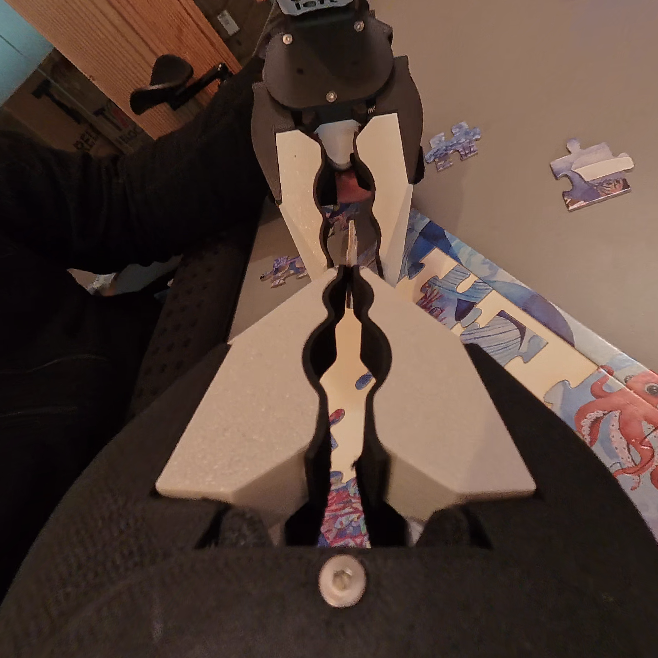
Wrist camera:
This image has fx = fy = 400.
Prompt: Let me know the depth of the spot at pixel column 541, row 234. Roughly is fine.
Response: 0.24 metres

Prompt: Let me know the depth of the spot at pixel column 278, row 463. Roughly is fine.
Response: 0.07 metres

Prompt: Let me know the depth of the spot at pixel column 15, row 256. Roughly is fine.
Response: 0.35 metres

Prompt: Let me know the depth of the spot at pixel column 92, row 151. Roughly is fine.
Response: 2.87 metres

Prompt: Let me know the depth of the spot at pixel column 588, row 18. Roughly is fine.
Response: 0.30 metres

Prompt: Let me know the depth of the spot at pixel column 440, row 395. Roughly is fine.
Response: 0.08 metres

